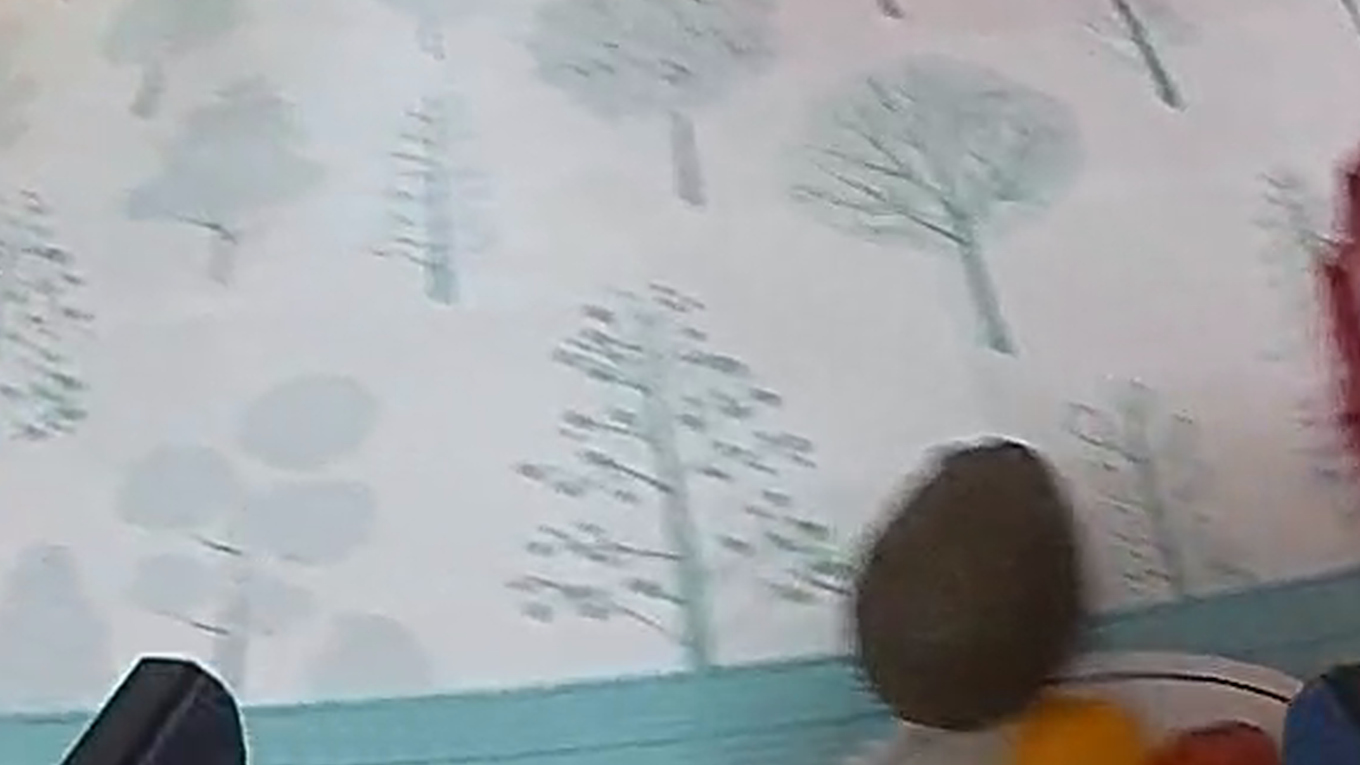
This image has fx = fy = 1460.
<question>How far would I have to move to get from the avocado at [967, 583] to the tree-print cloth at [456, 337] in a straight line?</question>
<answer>roughly 18.8 cm</answer>
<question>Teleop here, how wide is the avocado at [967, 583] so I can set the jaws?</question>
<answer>Looks like 5.3 cm.</answer>
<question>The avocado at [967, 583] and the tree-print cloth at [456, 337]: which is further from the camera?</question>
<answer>The tree-print cloth is the farther one.</answer>
